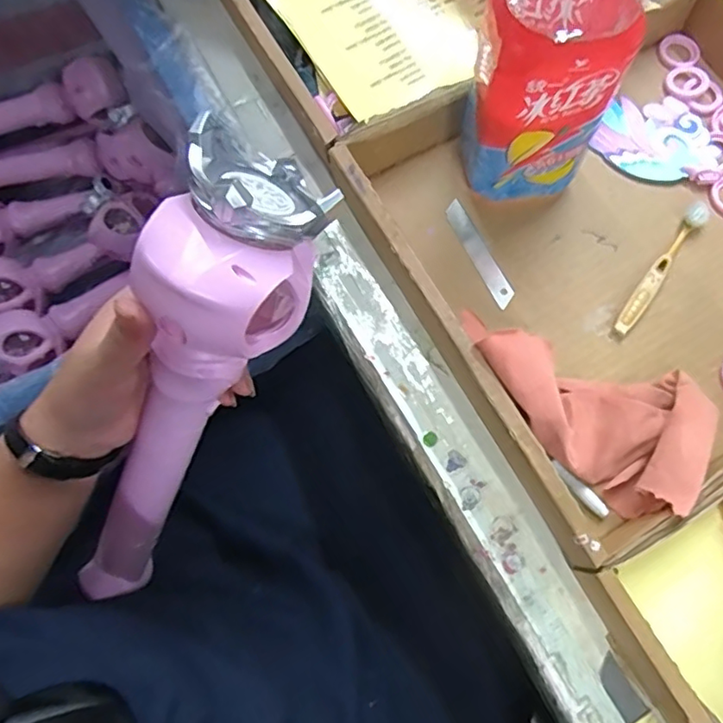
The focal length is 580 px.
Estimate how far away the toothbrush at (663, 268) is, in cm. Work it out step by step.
Edges: (705, 203), (615, 335)
True size across the view ~ 12.8 cm
Size in the image = sqrt((705 - 615)**2 + (335 - 203)**2) = 160 px
Depth = focal length * true size / size in the image = 580 * 12.8 / 160 = 46.4 cm
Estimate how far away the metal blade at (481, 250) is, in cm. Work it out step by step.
Edges: (449, 204), (509, 303)
True size across the view ~ 9.2 cm
Size in the image = sqrt((509 - 449)**2 + (303 - 204)**2) = 116 px
Depth = focal length * true size / size in the image = 580 * 9.2 / 116 = 46.0 cm
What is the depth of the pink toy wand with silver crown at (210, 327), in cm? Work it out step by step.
Edges: (283, 158), (81, 590)
True size across the view ~ 29.1 cm
Size in the image = sqrt((283 - 81)**2 + (590 - 158)**2) = 477 px
Depth = focal length * true size / size in the image = 580 * 29.1 / 477 = 35.4 cm
